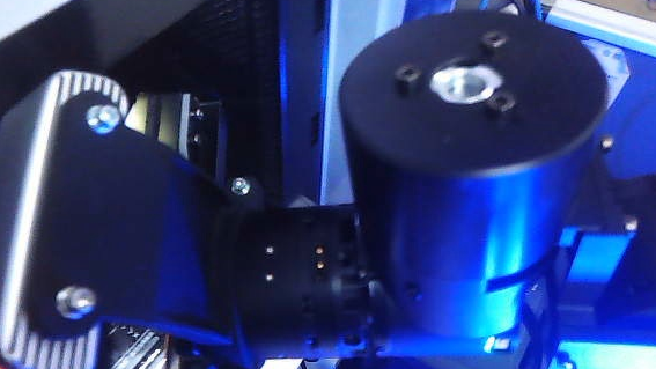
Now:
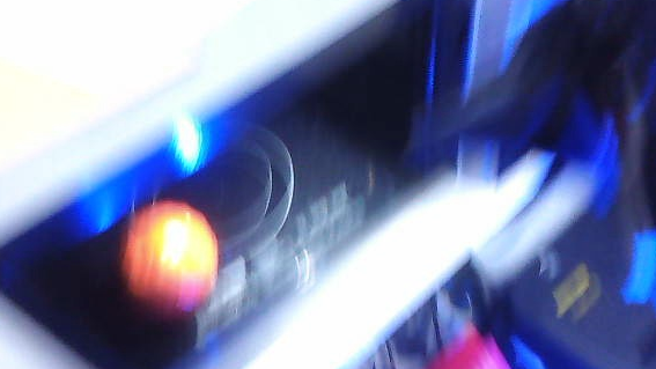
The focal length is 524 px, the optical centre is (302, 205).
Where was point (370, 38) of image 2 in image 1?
[187, 6]
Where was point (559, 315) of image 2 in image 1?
hidden
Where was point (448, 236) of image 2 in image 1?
hidden
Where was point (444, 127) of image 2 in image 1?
moved
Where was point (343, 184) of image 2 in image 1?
hidden
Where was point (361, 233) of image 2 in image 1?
hidden
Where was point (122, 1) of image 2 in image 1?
out of view
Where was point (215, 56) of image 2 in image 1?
out of view
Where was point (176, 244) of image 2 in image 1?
out of view
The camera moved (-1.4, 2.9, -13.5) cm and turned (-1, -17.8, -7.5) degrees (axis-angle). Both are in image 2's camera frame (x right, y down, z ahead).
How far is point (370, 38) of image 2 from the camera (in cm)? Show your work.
In image 1: (187, 6)
Lens distortion: small
With the camera's turn undone = (187, 6) rotated by (1, 17.8, 7.5) degrees = (378, -5)
Parallax in y = -5 - 38 = -43 px
Pixels from centre = -5 - 205 = -210 px
Depth = (focal length * move down - pixels from centre * move ahead) / parallax = (524 * 2.9 - (-210) * (-13.5)) / (-43) = (1519.6 - 2835) / (-43) = -1315.4 / (-43) = 30.6 cm
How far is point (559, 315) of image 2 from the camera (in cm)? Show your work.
In image 1: hidden, so can't triangulate
Estimated depth ≈ 69.1 cm
